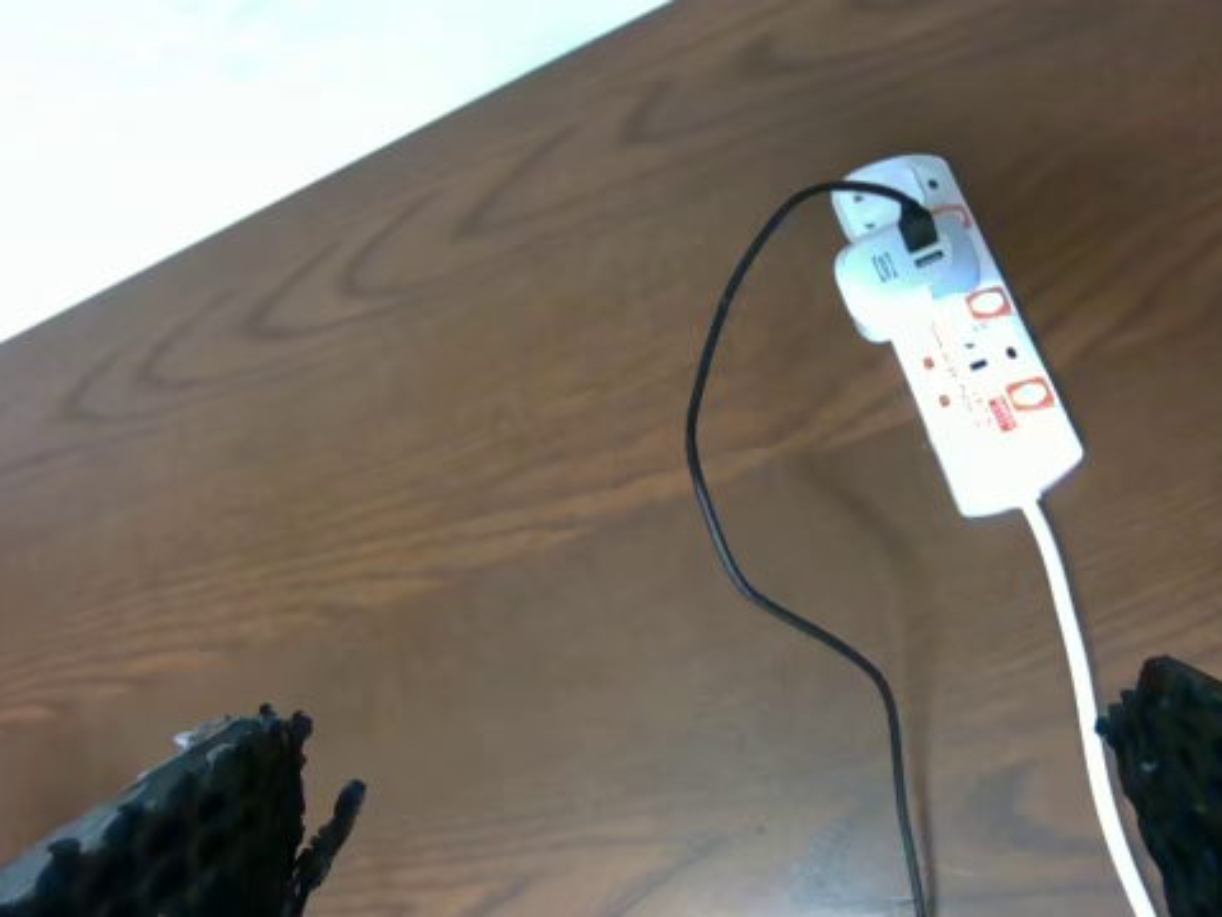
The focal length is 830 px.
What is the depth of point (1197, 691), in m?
0.080
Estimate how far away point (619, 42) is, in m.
0.591
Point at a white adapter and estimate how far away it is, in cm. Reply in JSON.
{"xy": [927, 296], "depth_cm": 40.9}
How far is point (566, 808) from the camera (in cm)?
46.1
